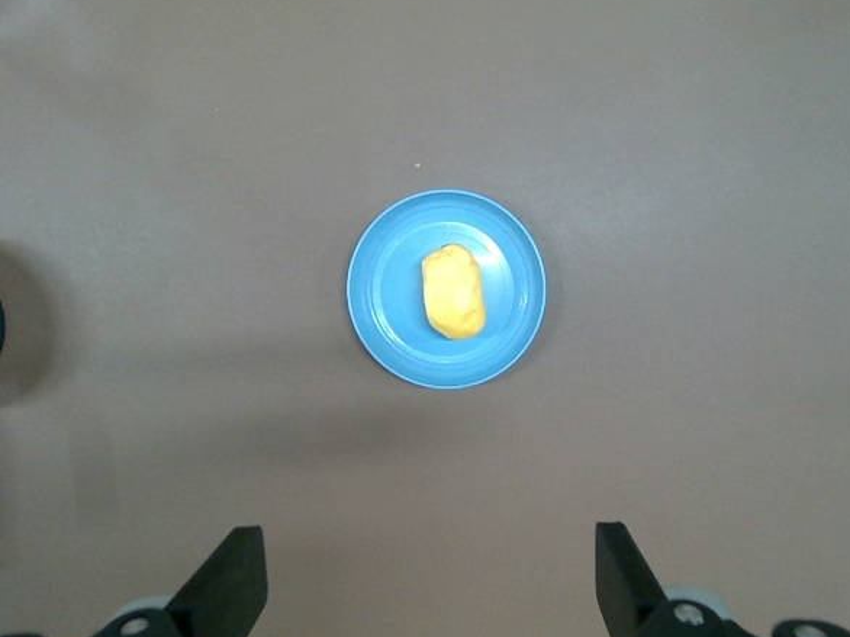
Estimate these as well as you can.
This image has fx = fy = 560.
> teleop check: sideways distance from claw to the plate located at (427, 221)? Reply in plain English.
Close to 2.6 centimetres to the left.
> What is the remaining forward travel for the fingers to reach the plate? Reply in plain English.
That'd be 41.4 centimetres.
> Work out whether, in its camera frame, the gripper shifts up or down to point straight at the plate. Reply in plain English.
Up, in the image.
